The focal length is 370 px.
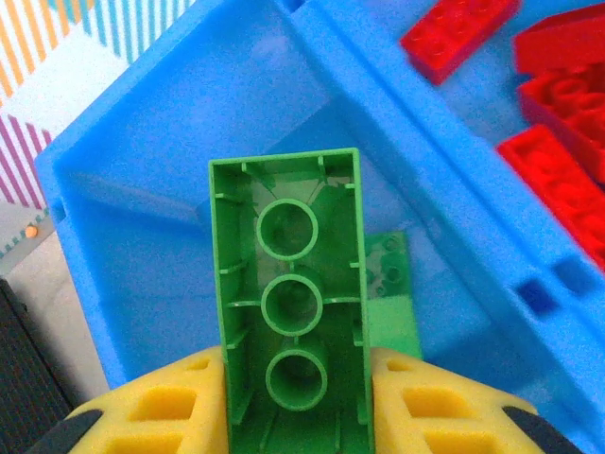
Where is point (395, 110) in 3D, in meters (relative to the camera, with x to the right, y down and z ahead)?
(0.032, -0.039, 0.122)

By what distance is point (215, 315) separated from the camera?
219mm

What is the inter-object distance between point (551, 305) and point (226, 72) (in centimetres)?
17.1

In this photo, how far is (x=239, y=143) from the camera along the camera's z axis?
240mm

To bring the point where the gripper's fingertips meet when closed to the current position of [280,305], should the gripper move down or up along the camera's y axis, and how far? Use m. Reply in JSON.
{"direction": "up", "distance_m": 0.018}

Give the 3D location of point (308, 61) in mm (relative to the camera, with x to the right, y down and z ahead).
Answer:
(6, -82, 182)

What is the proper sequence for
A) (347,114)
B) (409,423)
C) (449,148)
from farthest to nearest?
(347,114) → (449,148) → (409,423)

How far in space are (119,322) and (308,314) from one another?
0.112 m

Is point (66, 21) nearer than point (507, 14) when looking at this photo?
No

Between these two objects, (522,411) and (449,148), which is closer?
(522,411)

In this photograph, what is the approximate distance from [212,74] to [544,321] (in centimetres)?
17.3

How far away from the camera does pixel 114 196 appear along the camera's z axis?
20.6cm

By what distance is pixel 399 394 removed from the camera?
6.7 centimetres

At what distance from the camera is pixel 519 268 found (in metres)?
0.101

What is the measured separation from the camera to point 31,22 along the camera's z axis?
232 mm

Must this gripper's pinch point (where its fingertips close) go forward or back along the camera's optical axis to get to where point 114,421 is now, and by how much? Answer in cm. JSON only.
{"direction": "back", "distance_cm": 3.4}

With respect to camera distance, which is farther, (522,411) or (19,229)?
(19,229)

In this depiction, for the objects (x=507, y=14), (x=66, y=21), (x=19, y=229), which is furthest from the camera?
(x=19, y=229)

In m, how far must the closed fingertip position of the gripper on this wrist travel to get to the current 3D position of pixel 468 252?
0.062

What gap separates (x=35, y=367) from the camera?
0.912ft

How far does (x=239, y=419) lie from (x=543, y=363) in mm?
108

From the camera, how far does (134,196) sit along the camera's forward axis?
221 millimetres

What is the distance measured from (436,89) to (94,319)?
22.2 cm

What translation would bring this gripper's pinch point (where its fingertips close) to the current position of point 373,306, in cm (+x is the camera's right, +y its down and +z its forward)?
(3.3, 0.0, 7.1)

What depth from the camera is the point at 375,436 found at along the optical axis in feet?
0.232

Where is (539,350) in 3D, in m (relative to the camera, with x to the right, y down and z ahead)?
(0.075, 0.038, 0.113)

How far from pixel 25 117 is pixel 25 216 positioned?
0.118m
